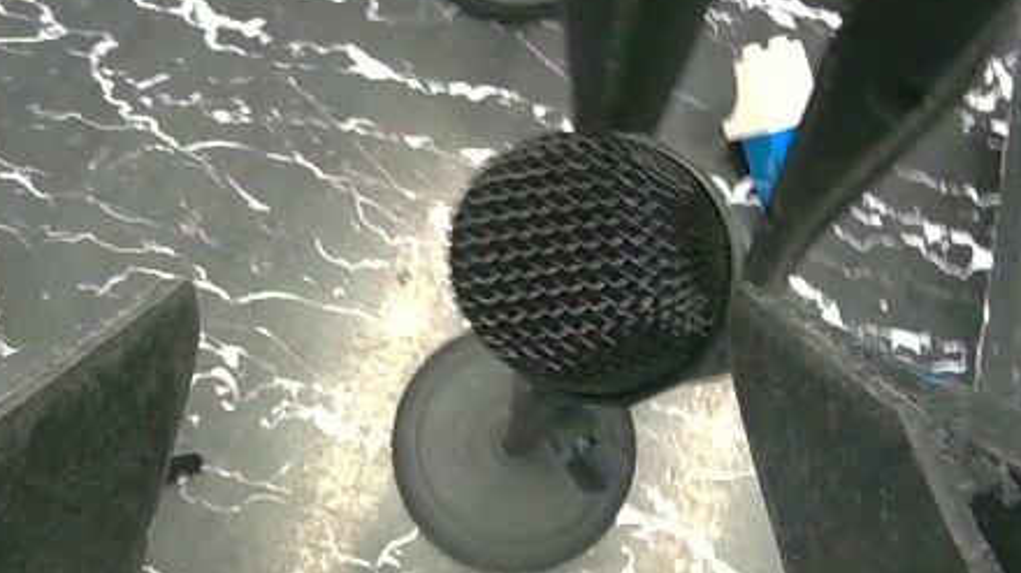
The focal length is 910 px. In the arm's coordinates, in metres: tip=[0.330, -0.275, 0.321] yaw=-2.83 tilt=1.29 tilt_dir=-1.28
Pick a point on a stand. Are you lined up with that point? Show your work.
Stand: pixel (513, 476)
Spot straight below the gripper: (461, 306)
Gap right in the picture ≈ 0.039 m
Gap up in the picture ≈ 0.008 m, ignoring height (the point only appears below the landing spot because of the viewpoint)
Picture right, in the arm's axes = (cos(yaw), sin(yaw)) = (cos(-2.83), sin(-2.83)) = (-0.952, -0.307)
Picture up, in the arm's axes = (-sin(yaw), cos(yaw)) = (0.307, -0.952)
Move = gap right × picture right + gap up × picture up = 0.039 × (-0.952, -0.307) + 0.008 × (0.307, -0.952) = (-0.035, -0.020) m
Goal = tip + move = (0.330, -0.275) + (-0.035, -0.020) = (0.295, -0.295) m
Distance to move = √((-0.035)² + (-0.020)²) = 0.040 m
Lined up (within 0.02 m)? 0.040 ≥ 0.02, so no
